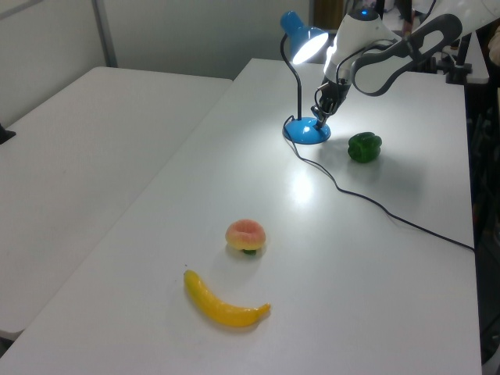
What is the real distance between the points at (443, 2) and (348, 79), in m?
0.30
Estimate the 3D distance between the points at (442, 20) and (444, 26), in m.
0.01
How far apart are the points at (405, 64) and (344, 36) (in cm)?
17.8
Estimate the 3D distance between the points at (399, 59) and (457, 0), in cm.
15.3
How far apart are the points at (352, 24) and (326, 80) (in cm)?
17.5
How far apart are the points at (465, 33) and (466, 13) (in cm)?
4.3
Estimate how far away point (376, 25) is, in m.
1.10
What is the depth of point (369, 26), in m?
1.09
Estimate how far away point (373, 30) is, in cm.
110.1
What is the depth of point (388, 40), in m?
1.11
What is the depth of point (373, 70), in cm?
105.1
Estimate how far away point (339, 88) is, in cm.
123.3
